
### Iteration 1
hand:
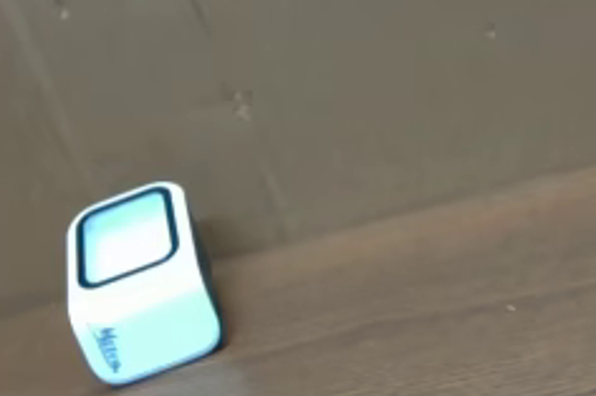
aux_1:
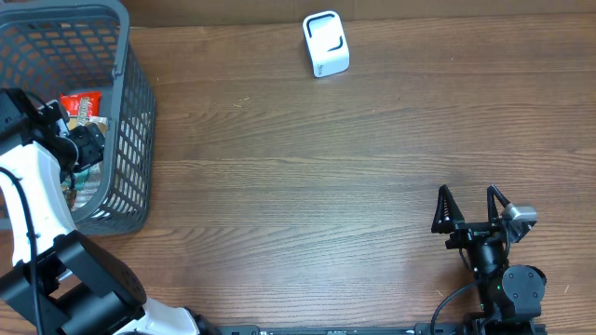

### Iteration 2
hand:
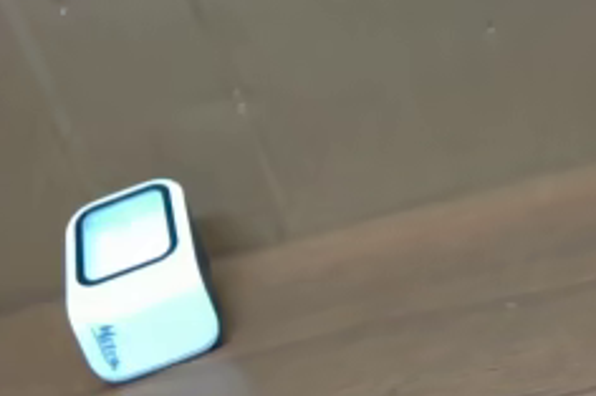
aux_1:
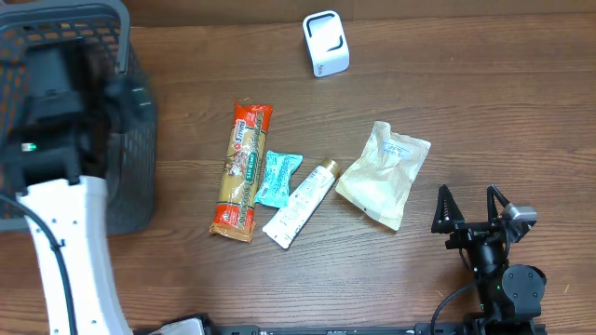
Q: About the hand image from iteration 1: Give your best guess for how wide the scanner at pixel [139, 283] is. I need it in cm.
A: 9.4
